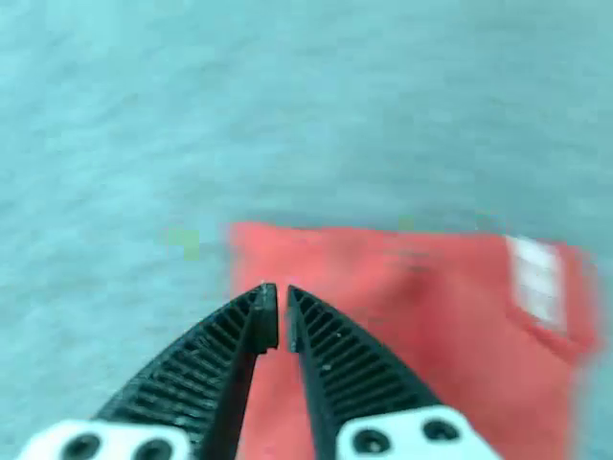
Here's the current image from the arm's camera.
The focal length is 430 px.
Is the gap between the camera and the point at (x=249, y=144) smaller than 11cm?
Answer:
no
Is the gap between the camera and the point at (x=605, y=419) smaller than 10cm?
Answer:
no
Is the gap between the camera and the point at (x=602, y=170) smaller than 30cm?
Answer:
yes
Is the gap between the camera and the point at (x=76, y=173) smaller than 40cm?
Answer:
yes
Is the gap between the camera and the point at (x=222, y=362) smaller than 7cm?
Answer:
no
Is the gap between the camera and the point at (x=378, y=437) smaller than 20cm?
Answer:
yes
